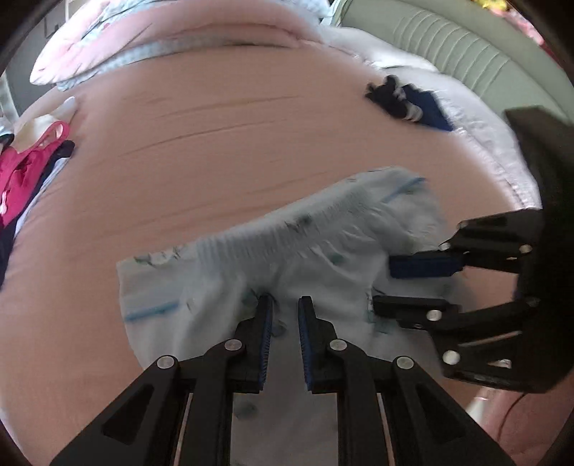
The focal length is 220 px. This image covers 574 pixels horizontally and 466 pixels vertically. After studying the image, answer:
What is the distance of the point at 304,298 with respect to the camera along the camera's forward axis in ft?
0.351

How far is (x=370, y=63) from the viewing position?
1.607 feet

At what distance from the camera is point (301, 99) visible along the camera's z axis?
0.260m

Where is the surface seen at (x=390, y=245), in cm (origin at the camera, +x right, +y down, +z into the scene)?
(6.9, 0.1, 13.2)

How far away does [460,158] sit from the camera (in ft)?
0.882

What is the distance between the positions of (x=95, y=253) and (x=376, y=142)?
1.002 ft

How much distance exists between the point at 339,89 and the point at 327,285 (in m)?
0.353

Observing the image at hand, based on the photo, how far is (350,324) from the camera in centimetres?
11.4

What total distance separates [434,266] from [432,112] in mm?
399

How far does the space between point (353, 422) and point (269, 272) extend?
0.270ft

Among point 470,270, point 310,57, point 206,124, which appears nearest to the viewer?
point 470,270

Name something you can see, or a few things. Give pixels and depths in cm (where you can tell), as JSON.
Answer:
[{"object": "pink bed sheet", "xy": [215, 143], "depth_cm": 19.1}, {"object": "pink pillow", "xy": [144, 39]}, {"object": "green padded headboard", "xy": [448, 47]}]

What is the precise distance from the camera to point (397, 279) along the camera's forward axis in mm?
131

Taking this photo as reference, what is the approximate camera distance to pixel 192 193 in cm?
15.9

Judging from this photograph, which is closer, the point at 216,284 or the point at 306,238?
the point at 216,284

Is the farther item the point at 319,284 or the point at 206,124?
the point at 206,124

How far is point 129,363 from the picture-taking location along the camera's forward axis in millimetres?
94

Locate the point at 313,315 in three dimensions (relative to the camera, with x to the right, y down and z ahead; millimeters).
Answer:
(13, 31, 93)
